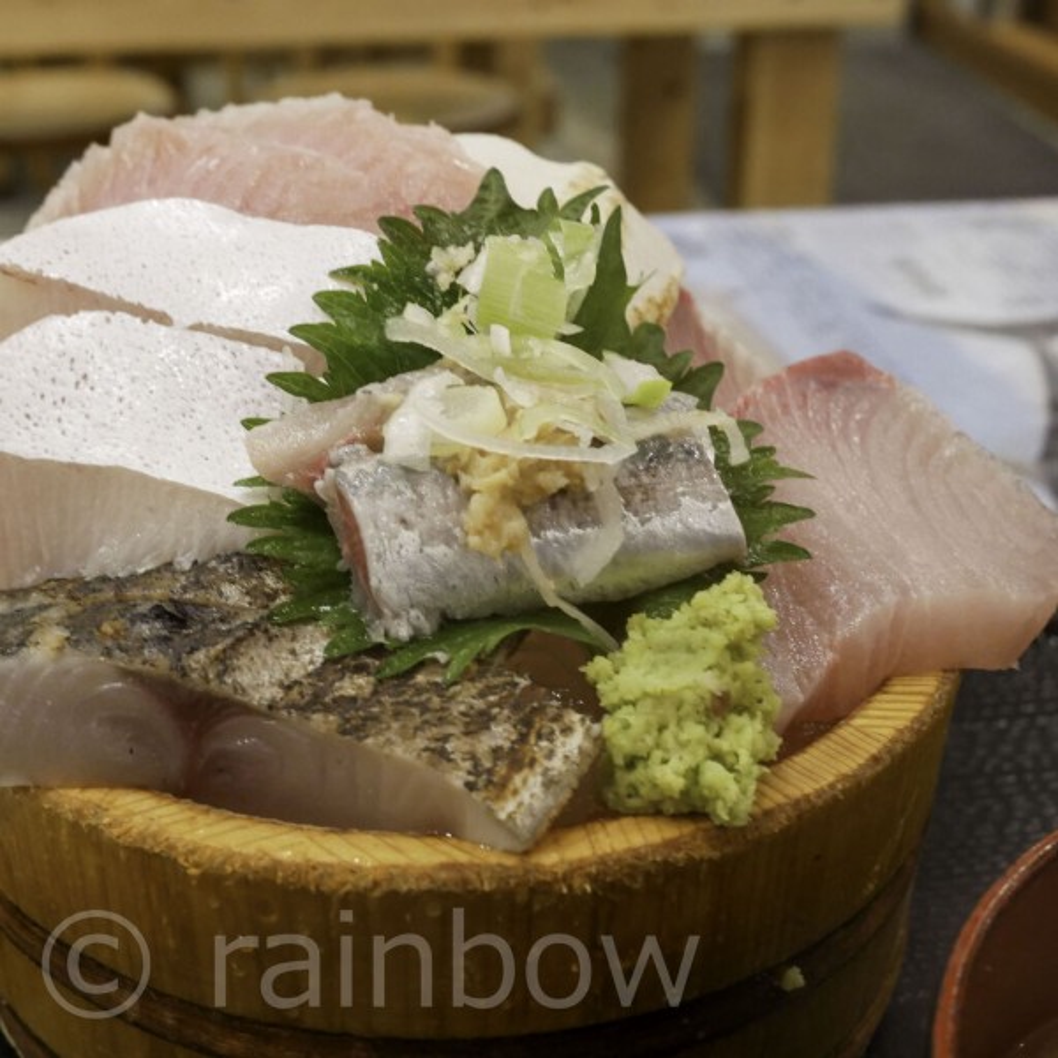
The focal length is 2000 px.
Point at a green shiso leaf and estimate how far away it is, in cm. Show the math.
Position in the image: (383, 360)
Opposite edges: (240, 482), (722, 371)
Apparent size = √((722 − 240)² + (482 − 371)²) = 495 px
Physical size ≈ 7.5 cm
Depth = focal length × physical size / apparent size = 2000 × 7.5 / 495 = 30.3 cm
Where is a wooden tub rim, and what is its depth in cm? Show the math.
Position in the image: (505, 870)
Opposite edges: (18, 792), (949, 700)
Apparent size = √((949 − 18)² + (792 − 700)²) = 936 px
Physical size ≈ 12.3 cm
Depth = focal length × physical size / apparent size = 2000 × 12.3 / 936 = 26.3 cm
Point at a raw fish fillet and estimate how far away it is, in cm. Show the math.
Position in the image: (274, 163)
Opposite edges: (62, 177), (478, 166)
Apparent size = √((478 − 62)² + (177 − 166)²) = 416 px
Physical size ≈ 7.4 cm
Depth = focal length × physical size / apparent size = 2000 × 7.4 / 416 = 35.6 cm
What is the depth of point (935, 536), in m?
0.310
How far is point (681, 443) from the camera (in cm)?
28.6
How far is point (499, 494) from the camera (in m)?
0.273
